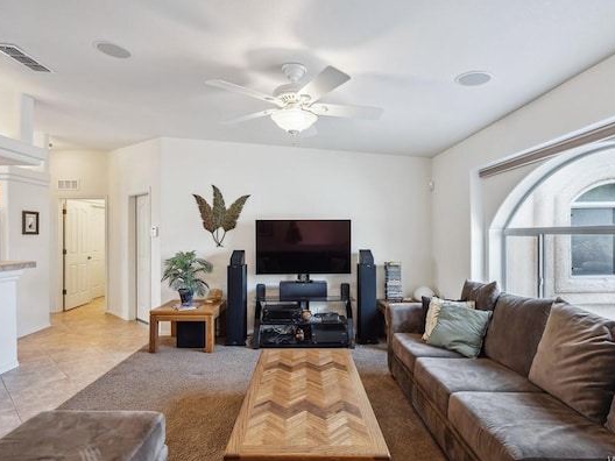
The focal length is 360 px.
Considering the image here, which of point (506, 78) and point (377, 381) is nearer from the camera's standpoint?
point (506, 78)

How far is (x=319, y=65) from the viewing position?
2.59m

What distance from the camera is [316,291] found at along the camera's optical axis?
15.2 feet

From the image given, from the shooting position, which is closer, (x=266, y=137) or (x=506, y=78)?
(x=506, y=78)

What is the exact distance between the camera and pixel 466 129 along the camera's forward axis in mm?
3862

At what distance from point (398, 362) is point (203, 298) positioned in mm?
2738

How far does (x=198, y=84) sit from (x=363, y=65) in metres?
1.45

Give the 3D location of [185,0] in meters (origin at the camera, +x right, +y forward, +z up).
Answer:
(-0.67, 1.97, 1.27)

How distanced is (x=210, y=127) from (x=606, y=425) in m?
4.30

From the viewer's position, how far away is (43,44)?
2.61 m

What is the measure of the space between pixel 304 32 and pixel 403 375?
2.62 meters

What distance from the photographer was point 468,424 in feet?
5.87

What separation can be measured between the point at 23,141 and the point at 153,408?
3.23 metres

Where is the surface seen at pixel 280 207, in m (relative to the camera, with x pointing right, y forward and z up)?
(-0.39, 5.03, 0.32)

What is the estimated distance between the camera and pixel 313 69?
2646 millimetres

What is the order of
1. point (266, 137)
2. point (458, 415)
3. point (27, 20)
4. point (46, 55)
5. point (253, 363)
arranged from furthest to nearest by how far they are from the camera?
point (266, 137) → point (253, 363) → point (46, 55) → point (27, 20) → point (458, 415)

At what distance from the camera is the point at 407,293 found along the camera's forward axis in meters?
5.18

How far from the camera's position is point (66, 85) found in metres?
3.36

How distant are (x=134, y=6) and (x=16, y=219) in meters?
4.02

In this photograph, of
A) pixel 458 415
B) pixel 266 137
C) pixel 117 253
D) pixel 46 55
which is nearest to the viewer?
pixel 458 415

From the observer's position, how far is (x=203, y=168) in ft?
16.3

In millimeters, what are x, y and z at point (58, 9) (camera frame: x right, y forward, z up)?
(-1517, 2163, 1345)

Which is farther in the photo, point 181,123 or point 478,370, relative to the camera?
point 181,123
